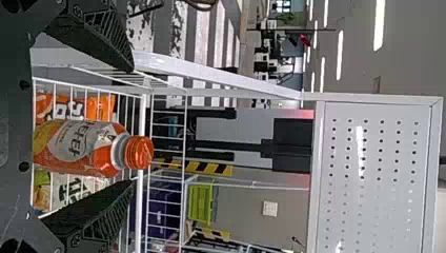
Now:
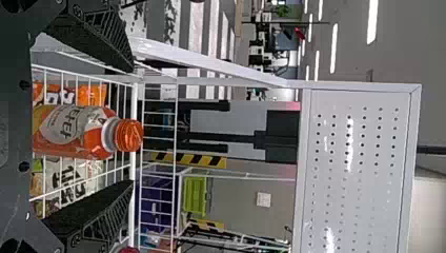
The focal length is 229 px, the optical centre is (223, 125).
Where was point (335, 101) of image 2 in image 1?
[350, 114]
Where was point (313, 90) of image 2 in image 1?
[327, 102]
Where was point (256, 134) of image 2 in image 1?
[263, 142]
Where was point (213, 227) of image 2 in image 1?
[218, 236]
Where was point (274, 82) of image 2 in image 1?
[287, 95]
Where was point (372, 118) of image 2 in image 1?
[390, 132]
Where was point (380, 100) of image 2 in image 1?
[398, 113]
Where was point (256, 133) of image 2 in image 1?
[263, 141]
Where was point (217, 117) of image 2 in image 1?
[223, 125]
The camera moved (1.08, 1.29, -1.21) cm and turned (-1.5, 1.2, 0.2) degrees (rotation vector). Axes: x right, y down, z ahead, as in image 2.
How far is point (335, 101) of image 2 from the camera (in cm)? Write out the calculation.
Match in image 1: (350, 114)
Lens distortion: small
Corrected for the turn = (350, 114) rotated by (1.5, -1.2, -0.2) degrees = (344, 108)
Shift in x = 344 - 335 = 9 px, too small to triangulate
Estimated depth ~ 41.2 cm
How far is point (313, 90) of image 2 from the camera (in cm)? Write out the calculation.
Match in image 1: (327, 102)
Lens distortion: small
Corrected for the turn = (327, 102) rotated by (1.5, -1.2, -0.2) degrees = (321, 96)
Shift in x = 321 - 313 = 8 px, too small to triangulate
Estimated depth ~ 41.8 cm
